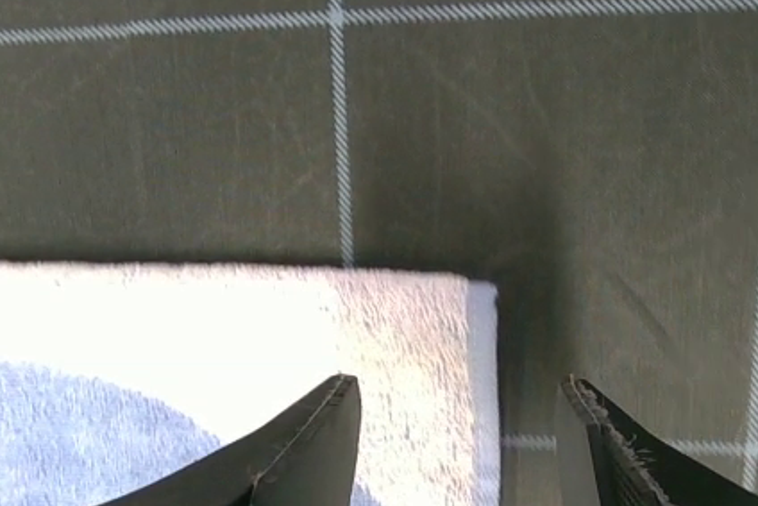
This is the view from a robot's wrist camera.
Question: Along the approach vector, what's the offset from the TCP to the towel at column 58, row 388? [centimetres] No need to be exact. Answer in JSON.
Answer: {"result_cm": 3}

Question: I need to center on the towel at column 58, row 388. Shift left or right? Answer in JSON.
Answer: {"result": "left"}

